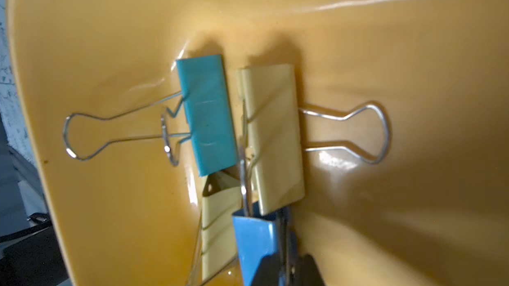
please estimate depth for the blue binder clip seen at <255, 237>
10.5 centimeters
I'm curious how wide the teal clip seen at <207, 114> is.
1.9 centimeters
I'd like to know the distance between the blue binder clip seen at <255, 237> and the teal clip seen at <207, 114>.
5.2 centimeters
